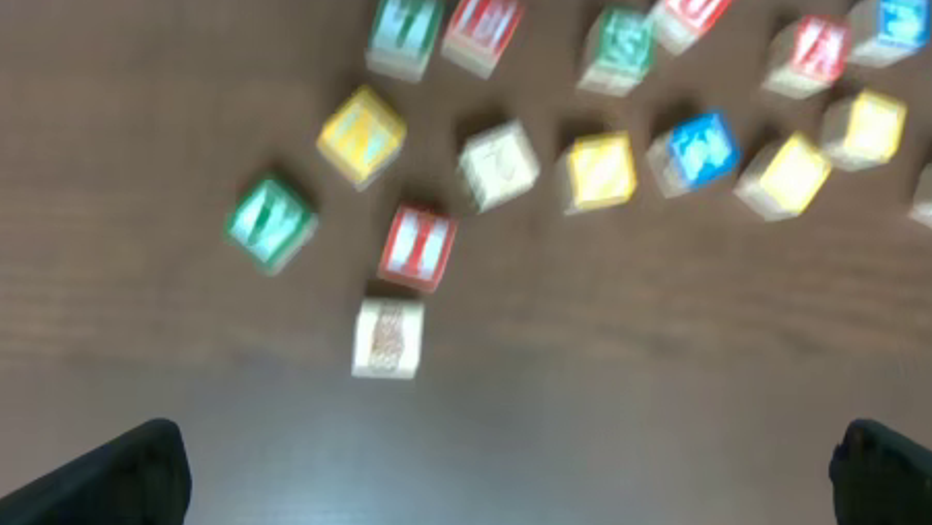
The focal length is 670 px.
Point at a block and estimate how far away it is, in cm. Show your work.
Location: (360, 139)
Opposite edges: (338, 113), (387, 162)
Apparent span = sqrt((387 - 338)^2 + (162 - 113)^2) = 69 px
Real span: about 3.4 cm
Depth = focal length * real span / apparent span = 670 * 3.4 / 69 = 33.0 cm
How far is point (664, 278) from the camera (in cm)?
37.8
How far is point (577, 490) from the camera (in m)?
0.360
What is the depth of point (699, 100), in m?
0.391
